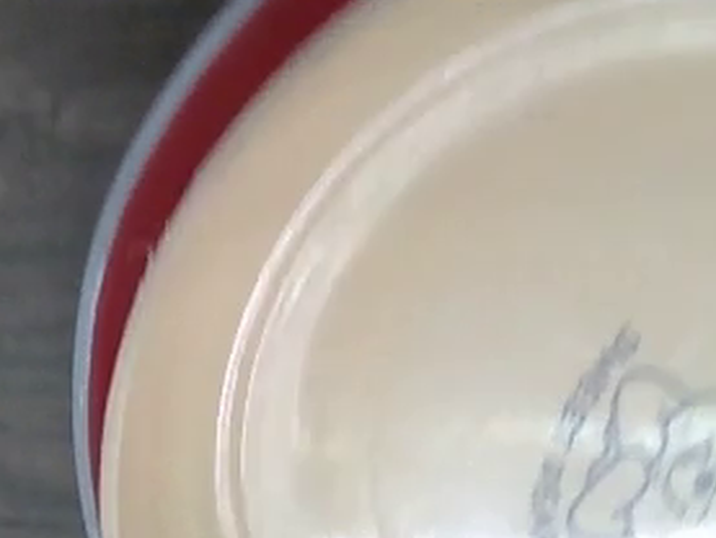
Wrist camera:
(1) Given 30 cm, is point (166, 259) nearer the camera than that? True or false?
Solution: True
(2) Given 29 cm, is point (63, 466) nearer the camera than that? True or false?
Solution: True
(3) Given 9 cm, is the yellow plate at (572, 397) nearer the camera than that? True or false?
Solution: False
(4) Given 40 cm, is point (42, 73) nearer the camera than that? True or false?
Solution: True
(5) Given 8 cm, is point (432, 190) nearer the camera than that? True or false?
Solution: False
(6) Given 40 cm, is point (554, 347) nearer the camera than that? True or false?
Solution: True
